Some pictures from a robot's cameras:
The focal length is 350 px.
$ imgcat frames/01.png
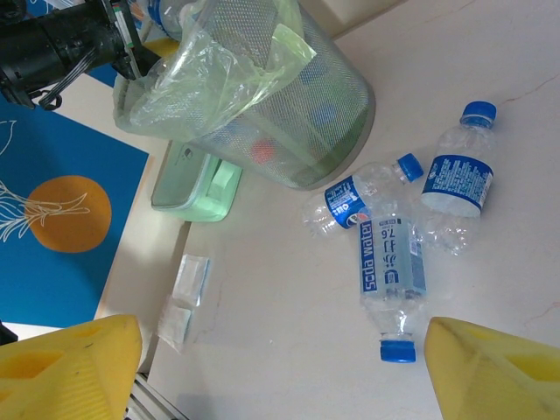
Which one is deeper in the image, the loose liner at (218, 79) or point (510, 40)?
point (510, 40)
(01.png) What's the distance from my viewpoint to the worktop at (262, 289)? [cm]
55.1
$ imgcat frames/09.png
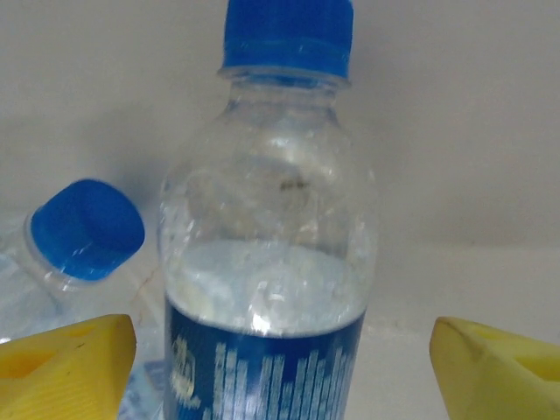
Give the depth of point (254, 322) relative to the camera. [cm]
7.2
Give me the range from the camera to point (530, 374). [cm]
6.3
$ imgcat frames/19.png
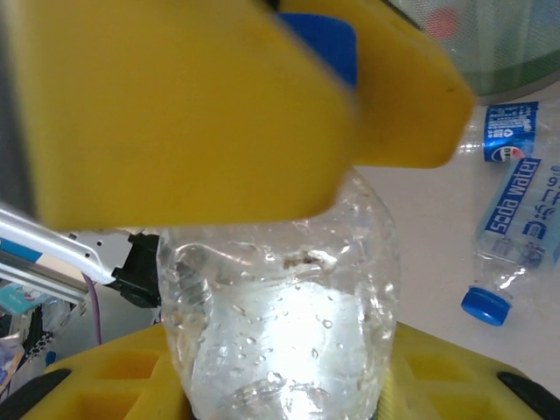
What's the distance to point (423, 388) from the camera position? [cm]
5.9
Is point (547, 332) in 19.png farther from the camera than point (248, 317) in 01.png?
No.
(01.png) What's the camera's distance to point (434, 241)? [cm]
33.4
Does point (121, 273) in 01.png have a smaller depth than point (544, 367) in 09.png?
No.
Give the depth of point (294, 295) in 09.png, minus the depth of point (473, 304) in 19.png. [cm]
-20.3
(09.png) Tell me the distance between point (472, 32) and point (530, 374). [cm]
8.4
